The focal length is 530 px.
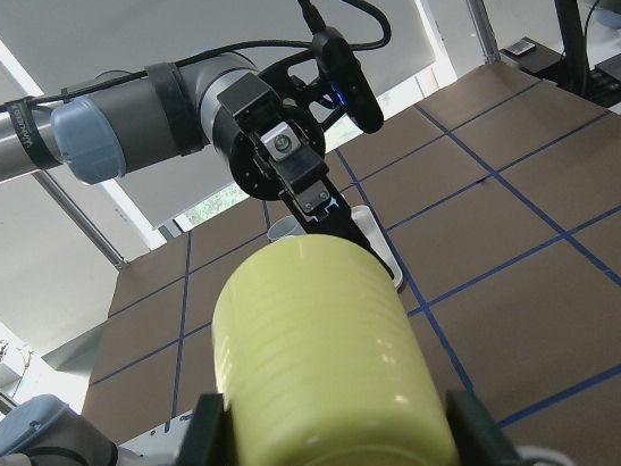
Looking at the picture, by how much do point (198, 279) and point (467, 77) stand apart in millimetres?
863

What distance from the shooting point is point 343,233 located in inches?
14.40

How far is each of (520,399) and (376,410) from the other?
60.0 cm

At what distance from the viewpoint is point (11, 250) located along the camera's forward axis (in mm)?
2686

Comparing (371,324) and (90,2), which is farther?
(90,2)

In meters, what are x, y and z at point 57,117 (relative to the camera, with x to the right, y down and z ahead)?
(-0.216, -0.098, 0.443)

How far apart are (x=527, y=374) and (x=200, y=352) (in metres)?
0.616

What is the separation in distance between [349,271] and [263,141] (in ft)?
0.516

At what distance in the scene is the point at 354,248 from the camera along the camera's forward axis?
0.186 meters

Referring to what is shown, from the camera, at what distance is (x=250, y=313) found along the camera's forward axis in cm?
16.0

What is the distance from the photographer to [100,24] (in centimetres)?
209.0

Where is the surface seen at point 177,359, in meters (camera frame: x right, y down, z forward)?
(-0.267, 0.254, 1.057)

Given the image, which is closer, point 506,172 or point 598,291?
point 598,291

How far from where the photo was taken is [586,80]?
1.154m

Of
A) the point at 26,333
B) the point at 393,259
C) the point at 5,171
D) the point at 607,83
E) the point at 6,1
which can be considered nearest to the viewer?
the point at 5,171

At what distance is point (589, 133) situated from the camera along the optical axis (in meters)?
0.974

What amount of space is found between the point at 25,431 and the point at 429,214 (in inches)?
29.48

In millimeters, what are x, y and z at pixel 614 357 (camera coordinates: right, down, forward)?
(359, 147, 633)

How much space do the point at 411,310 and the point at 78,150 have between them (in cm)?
57.7

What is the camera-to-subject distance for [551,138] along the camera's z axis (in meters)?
1.018

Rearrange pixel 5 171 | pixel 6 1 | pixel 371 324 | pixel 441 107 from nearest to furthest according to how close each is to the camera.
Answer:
pixel 371 324
pixel 5 171
pixel 441 107
pixel 6 1

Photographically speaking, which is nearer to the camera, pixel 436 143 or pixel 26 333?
pixel 436 143

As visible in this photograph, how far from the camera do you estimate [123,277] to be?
149.3cm
